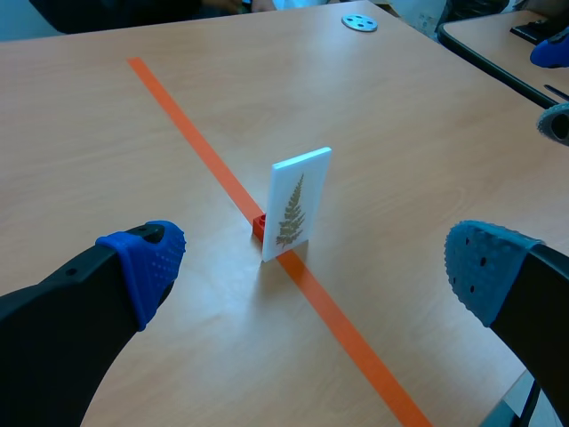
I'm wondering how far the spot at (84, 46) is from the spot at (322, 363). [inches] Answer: 20.1 inches
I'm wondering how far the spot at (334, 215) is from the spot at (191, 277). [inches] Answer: 6.2 inches
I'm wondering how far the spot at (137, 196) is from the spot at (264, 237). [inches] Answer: 5.6 inches
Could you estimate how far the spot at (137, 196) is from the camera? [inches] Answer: 13.5 inches
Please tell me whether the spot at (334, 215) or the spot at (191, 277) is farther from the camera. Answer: The spot at (334, 215)
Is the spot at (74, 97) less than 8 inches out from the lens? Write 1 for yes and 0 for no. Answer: 0
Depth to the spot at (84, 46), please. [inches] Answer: 18.8 inches
